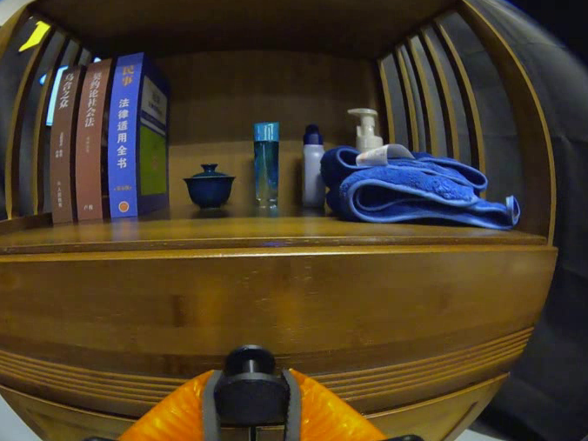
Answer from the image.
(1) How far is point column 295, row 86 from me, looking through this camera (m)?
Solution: It's about 0.502 metres away.
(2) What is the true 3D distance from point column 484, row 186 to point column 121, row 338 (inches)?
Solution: Roughly 13.4 inches.
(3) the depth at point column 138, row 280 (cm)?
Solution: It's 12.4 centimetres away.
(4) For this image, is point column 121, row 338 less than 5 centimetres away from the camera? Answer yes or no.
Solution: No.
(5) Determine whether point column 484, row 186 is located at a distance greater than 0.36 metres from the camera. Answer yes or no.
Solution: No.
